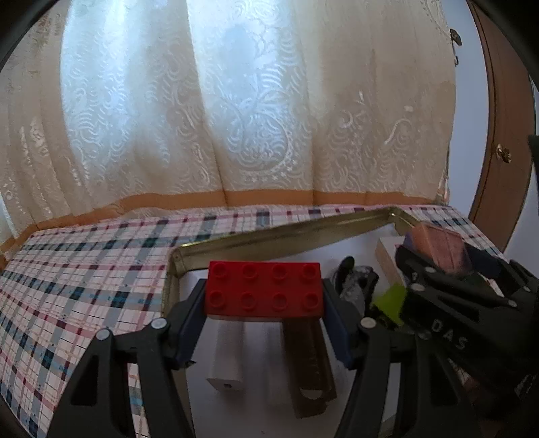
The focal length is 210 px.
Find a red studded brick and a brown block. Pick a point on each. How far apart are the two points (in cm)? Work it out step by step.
Red studded brick: at (264, 290), depth ≈ 10.1 cm
Brown block: at (312, 364), depth ≈ 9.7 cm
Offset in the image plane ≈ 5.3 cm
Depth offset = 10.1 - 9.7 = 0.4 cm
Total distance = √(offset in the image plane² + depth offset²) = √(5.3² + 0.4²) = 5.3 cm
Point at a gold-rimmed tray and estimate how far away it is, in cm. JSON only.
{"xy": [286, 232], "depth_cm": 21.8}
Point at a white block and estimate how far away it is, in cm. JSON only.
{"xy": [226, 357], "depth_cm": 10.4}
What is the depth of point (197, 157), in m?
0.288
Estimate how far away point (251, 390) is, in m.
0.112
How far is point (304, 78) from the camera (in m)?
0.223
